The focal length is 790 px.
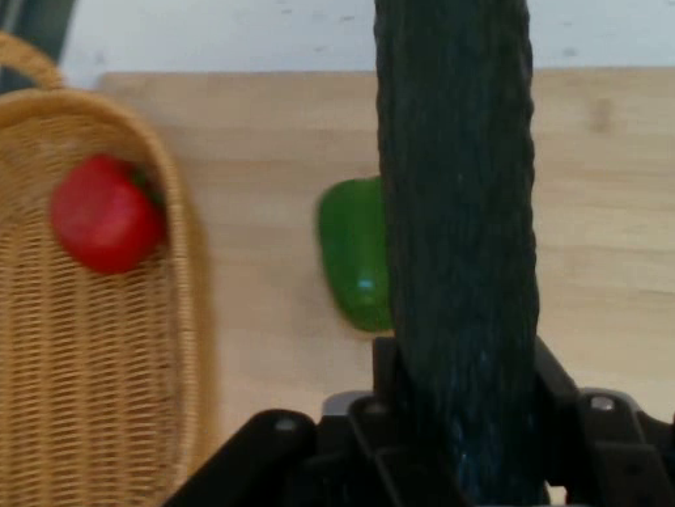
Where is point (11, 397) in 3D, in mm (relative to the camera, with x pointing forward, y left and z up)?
(541, 224, -99)

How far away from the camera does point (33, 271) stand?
1.880 feet

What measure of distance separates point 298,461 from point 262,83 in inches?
18.73

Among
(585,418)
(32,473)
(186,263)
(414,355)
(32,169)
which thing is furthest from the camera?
(32,169)

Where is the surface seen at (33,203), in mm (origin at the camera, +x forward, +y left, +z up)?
(588, 227, 37)

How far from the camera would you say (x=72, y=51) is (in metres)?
0.665

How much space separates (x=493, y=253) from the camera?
0.144m

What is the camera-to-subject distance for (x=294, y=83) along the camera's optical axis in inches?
22.33

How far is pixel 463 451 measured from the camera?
148mm

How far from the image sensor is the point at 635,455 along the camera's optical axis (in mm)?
115

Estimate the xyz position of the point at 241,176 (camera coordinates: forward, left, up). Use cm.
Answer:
(55.5, 6.8, 5.5)

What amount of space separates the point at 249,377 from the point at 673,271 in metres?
0.258

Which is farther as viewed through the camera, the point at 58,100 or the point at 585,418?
the point at 58,100

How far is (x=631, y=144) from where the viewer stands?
48.1 cm

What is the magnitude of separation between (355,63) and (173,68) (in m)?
0.151

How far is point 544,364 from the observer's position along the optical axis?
0.158m

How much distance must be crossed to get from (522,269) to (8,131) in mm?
500

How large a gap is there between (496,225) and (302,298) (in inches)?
14.67

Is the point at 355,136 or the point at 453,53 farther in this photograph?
the point at 355,136

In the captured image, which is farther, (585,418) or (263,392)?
(263,392)

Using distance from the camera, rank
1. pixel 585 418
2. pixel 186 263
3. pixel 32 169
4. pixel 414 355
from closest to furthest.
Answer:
pixel 585 418 → pixel 414 355 → pixel 186 263 → pixel 32 169

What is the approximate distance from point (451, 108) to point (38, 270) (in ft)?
1.622

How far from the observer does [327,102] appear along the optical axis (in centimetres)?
55.3
